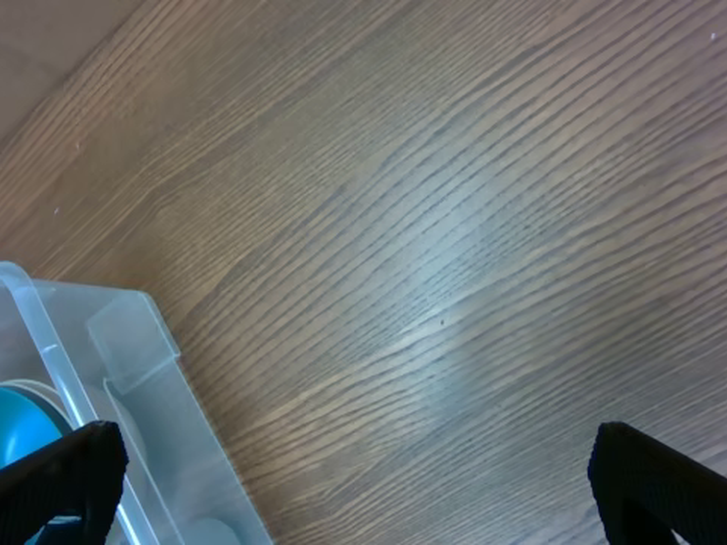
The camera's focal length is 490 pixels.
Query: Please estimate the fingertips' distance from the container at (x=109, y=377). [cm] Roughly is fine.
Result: About 39 centimeters.
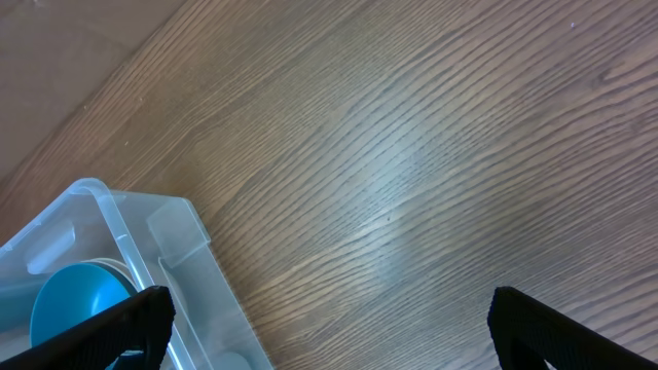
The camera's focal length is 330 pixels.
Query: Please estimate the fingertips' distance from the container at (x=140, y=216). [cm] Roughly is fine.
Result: About 33 centimeters.
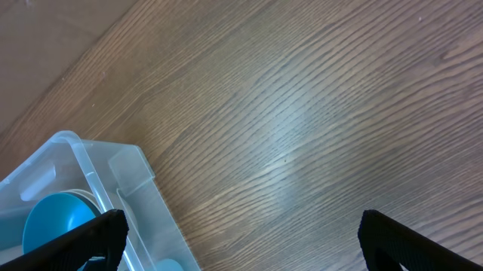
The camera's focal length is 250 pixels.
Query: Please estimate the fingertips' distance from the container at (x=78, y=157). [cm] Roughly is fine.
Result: About 29 centimeters.
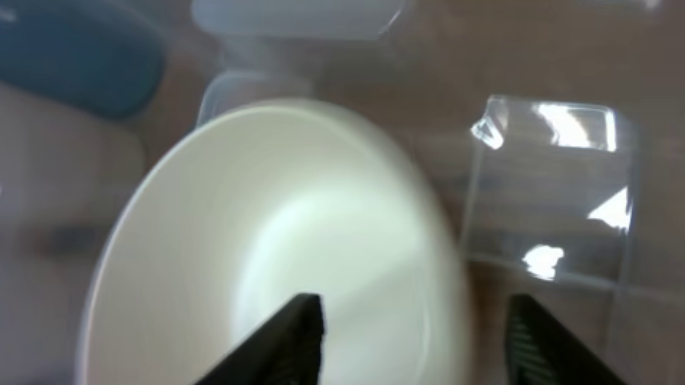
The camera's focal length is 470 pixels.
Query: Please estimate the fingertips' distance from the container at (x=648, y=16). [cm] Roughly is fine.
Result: About 19 centimeters.
